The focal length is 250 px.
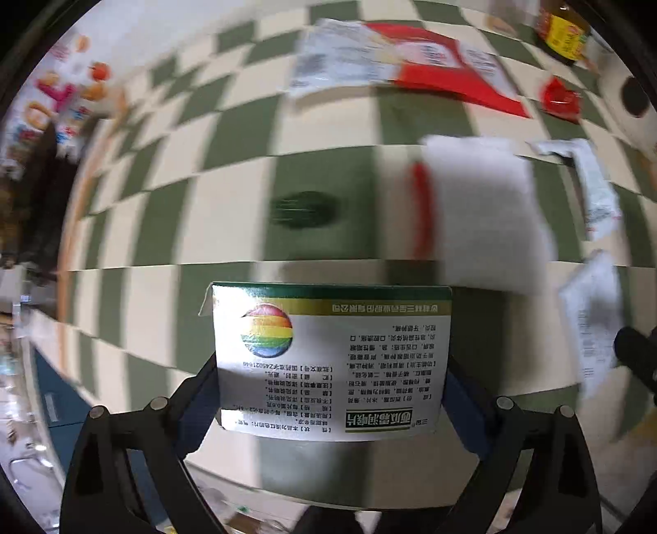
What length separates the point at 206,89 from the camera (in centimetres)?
20.5

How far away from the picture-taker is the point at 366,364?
88 mm

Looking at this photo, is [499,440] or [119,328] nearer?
[499,440]

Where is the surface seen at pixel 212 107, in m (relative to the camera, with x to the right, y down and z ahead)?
(-0.119, -0.177, 0.195)

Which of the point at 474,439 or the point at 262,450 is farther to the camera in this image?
the point at 262,450

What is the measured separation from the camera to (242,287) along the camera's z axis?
9.1 cm

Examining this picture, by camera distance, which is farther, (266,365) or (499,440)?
(266,365)

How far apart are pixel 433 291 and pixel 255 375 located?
0.075 m

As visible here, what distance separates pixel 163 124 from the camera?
21.2cm

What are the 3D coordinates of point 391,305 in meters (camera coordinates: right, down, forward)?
(0.023, 0.009, 0.089)

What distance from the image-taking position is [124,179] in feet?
0.691

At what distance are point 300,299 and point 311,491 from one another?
0.496 ft

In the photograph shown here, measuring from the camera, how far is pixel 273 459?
0.144m

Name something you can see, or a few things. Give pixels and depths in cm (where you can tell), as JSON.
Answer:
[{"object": "yellow-labelled bottle", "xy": [563, 32]}, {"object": "white roll-like container", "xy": [632, 102]}, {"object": "green-and-cream checkered tablecloth", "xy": [230, 176], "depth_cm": 17.8}, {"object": "small dark green scrap", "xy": [304, 209]}]

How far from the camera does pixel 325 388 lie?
8.8 cm

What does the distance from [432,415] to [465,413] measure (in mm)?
20

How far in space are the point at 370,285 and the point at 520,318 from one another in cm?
12.1

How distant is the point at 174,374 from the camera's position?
0.159 metres
